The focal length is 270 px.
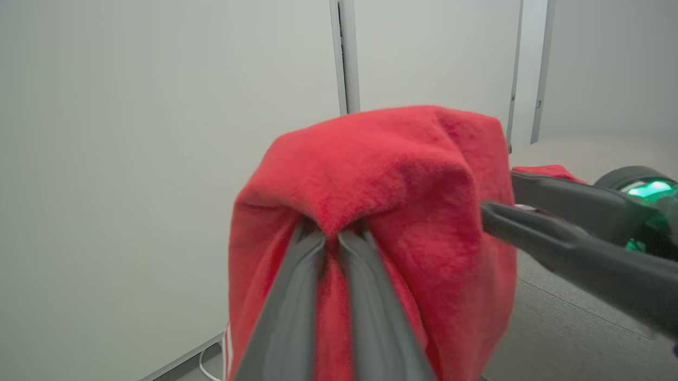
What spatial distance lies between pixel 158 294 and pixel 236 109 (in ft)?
1.466

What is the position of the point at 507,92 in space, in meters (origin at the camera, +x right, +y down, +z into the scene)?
(0.846, -0.494, 1.304)

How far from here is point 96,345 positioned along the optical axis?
1.755 ft

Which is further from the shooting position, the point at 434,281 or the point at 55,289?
the point at 55,289

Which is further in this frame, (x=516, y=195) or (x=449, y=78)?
(x=449, y=78)

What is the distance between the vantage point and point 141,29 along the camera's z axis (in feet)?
1.459

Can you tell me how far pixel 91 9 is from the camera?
0.397m

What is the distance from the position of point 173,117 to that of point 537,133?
138.8cm

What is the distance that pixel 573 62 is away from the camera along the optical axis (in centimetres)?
97.1

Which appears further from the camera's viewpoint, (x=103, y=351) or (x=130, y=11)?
(x=103, y=351)

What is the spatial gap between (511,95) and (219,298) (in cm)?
155.0

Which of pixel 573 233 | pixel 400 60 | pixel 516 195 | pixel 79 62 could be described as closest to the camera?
pixel 573 233

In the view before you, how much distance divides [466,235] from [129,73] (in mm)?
595

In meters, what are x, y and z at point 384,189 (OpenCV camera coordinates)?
(0.015, 0.000, 0.087)

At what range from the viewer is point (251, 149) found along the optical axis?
2.055ft

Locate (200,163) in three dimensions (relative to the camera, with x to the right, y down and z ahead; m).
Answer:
(-0.298, -0.059, 0.567)

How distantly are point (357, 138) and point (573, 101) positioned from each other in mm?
1350

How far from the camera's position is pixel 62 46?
1.281 ft

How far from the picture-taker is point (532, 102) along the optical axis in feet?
3.795

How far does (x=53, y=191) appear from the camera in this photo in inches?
17.09

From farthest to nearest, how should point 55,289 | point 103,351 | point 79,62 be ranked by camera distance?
1. point 103,351
2. point 55,289
3. point 79,62

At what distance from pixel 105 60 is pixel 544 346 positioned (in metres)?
0.827

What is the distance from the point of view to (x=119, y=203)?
0.498 metres
